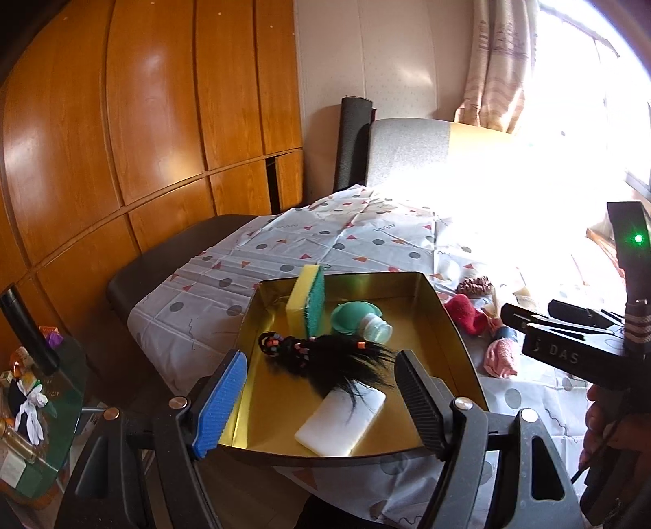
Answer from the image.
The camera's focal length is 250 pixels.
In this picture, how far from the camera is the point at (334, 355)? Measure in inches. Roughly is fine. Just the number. 11
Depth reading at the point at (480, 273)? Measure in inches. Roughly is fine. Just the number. 19
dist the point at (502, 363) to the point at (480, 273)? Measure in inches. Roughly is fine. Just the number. 11
